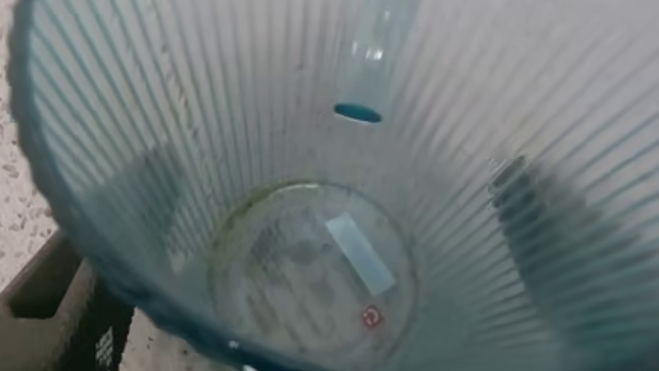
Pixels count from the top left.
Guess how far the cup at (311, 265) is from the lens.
The camera is 6.0 inches from the cup at (311, 265).
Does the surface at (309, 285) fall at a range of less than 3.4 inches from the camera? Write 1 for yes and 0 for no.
0
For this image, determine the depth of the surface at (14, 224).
About 5.7 inches.
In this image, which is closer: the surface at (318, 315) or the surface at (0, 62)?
The surface at (318, 315) is in front.
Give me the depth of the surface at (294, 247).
The surface at (294, 247) sits about 6.0 inches away.
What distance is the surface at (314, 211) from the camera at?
Depth: 6.3 inches.
